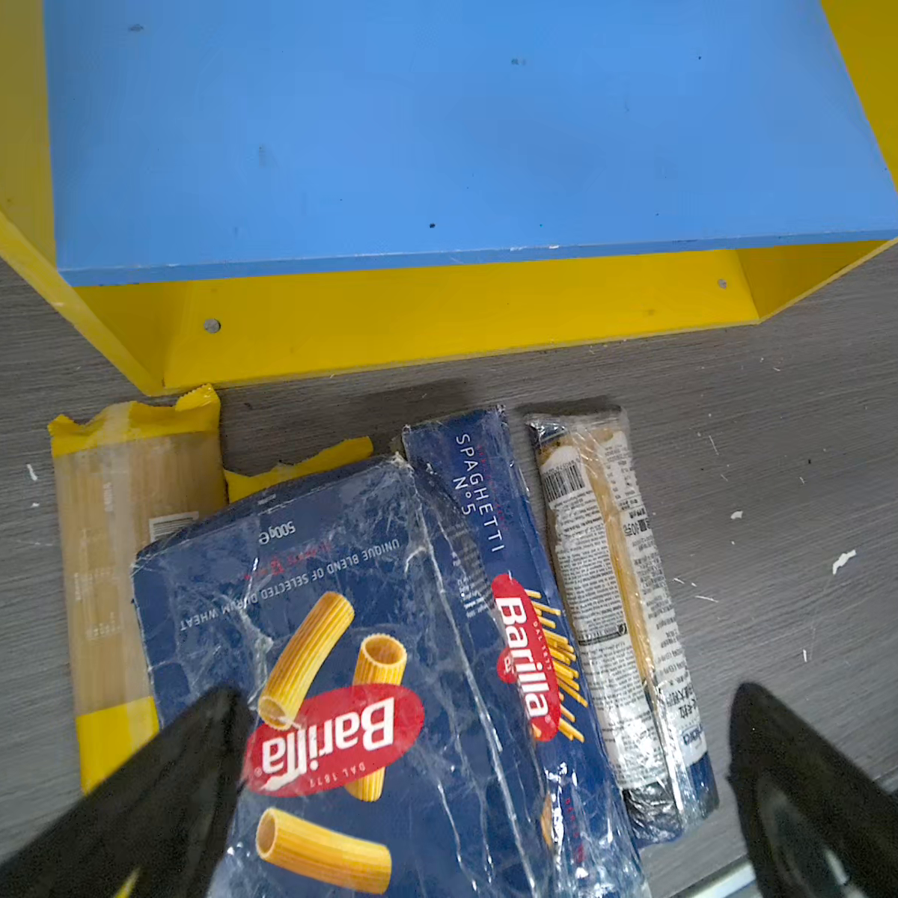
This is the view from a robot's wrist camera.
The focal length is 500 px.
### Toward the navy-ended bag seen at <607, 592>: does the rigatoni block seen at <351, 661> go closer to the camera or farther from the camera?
farther

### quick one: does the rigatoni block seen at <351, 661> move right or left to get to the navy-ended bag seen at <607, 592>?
right

